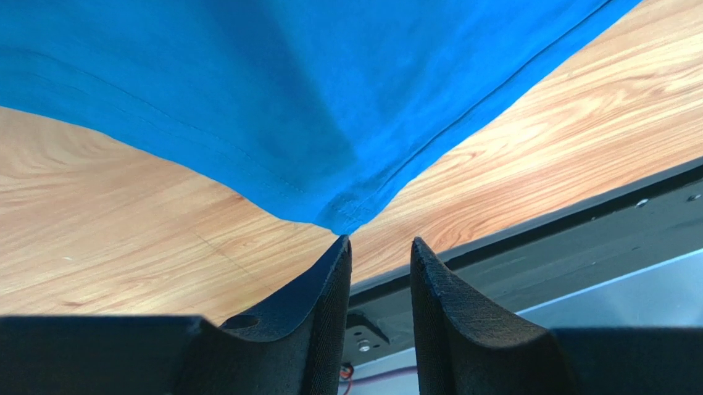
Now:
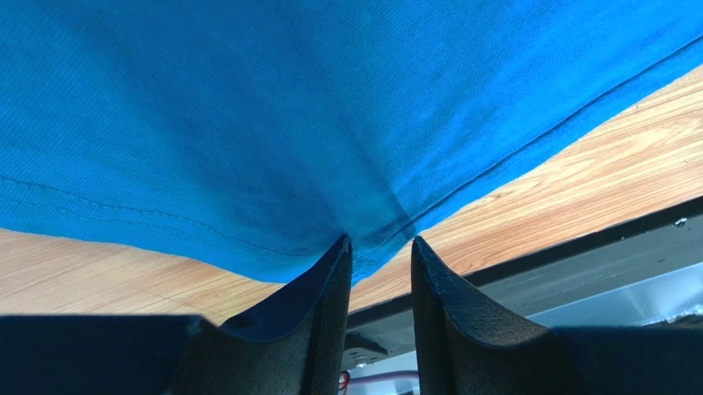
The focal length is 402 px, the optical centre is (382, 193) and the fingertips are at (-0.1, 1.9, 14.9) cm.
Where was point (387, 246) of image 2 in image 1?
[382, 192]
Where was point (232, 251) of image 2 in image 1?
[262, 182]
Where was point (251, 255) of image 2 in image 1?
[276, 188]
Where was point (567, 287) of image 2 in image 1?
[552, 273]
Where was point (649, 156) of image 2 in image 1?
[593, 124]
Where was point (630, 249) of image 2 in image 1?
[603, 233]
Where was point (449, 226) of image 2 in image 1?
[435, 184]
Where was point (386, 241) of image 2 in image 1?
[381, 187]
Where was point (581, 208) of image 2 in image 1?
[547, 176]
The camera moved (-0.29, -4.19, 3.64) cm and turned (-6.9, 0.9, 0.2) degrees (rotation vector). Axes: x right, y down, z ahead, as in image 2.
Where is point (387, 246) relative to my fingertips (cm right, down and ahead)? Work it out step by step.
Same point in image 1: (382, 192)
Lens distortion: small
Corrected for the turn = (382, 192) rotated by (6.9, -0.9, -0.2) degrees = (376, 143)
Shift in y = 143 - 246 = -103 px
Pixels from centre = 143 - 193 = -50 px
Depth = (focal length × move down - pixels from centre × move ahead) / shift = (402 × (-4.19) - (-50) × 3.64) / (-103) = (-1684.38 - (-182)) / (-103) = -1502.38 / (-103) = 14.6 cm
Right of the camera = (x - centre x) × depth / focal length = (387 - 382) × 14.6 / 402 = 0.2 cm
Down from the camera = (y - centre y) × depth / focal length = (246 - 193) × 14.6 / 402 = 1.9 cm
From the fingertips = (right, down, depth) - fingertips = (0.2, 1.9, 14.6) - (-0.1, 1.9, 14.9) = (0.3, 0.0, -0.3) cm
Between the fingers? yes
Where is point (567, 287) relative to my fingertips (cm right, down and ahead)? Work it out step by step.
Same point in image 1: (552, 273)
Lens distortion: small
Corrected for the turn = (552, 273) rotated by (6.9, -0.9, -0.2) degrees = (542, 223)
Shift in y = 223 - 287 = -64 px
Pixels from centre = 223 - 193 = 30 px
Depth = (focal length × move down - pixels from centre × move ahead) / shift = (402 × (-4.19) - 30 × 3.64) / (-64) = (-1684.38 - 109.2) / (-64) = -1793.58 / (-64) = 28.0 cm
Right of the camera = (x - centre x) × depth / focal length = (567 - 382) × 28.0 / 402 = 12.9 cm
Down from the camera = (y - centre y) × depth / focal length = (287 - 193) × 28.0 / 402 = 6.5 cm
From the fingertips = (right, down, depth) - fingertips = (12.9, 6.5, 28.0) - (-0.1, 1.9, 14.9) = (13.0, 4.6, 13.1) cm
Between the fingers? no
